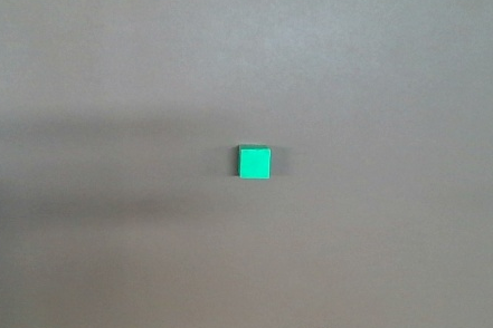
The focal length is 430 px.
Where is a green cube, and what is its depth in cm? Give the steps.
Pixel: (255, 156)
Edges: (255, 145), (255, 179)
Apparent size = 179 − 145 = 34 px
Actual size ≈ 4.0 cm
Distance = focal length × actual size / apparent size = 430 × 4.0 / 34 = 50.6 cm
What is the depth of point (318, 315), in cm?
60.4
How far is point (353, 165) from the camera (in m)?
0.55
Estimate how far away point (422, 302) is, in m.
0.60
